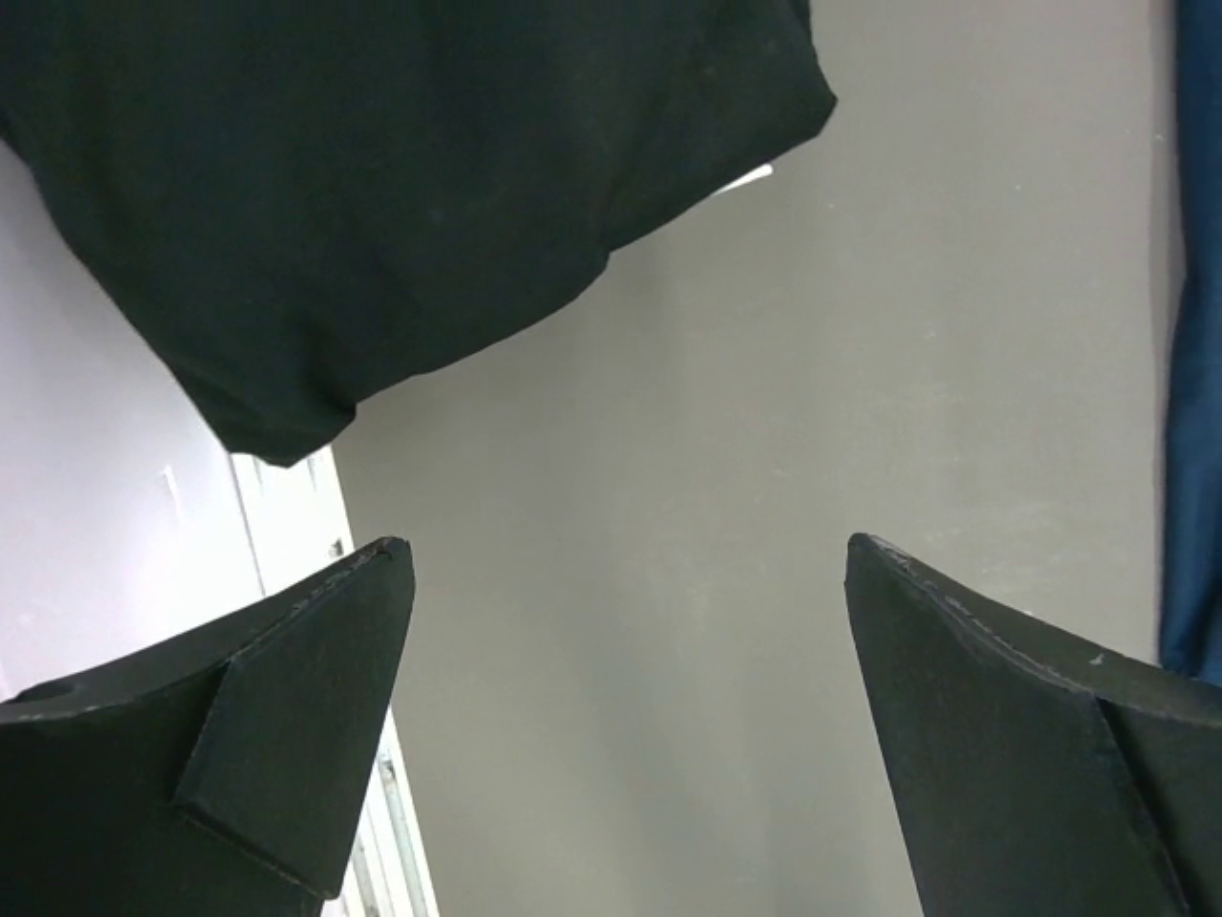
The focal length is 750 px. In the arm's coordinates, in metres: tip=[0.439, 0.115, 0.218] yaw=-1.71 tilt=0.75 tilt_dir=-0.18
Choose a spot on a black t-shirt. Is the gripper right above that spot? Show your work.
Black t-shirt: at (325, 195)
Spot straight below the gripper: (618, 448)
Gap right in the image ≈ -0.091 m
Gap up in the image ≈ 0.091 m
Image right, in the arm's axes = (cos(yaw), sin(yaw)) = (cos(-1.71), sin(-1.71)) = (-0.139, -0.990)
Image up, in the arm's axes = (-sin(yaw), cos(yaw)) = (0.990, -0.139)
Move = gap right * image right + gap up * image up = -0.091 * (-0.139, -0.990) + 0.091 * (0.990, -0.139) = (0.103, 0.077) m
Goal = tip + move = (0.439, 0.115) + (0.103, 0.077) = (0.542, 0.192) m
Distance to move = sqrt(0.103^2 + 0.077^2) = 0.129 m
Lined up (within 0.02 m)? 0.129 >= 0.02, so no
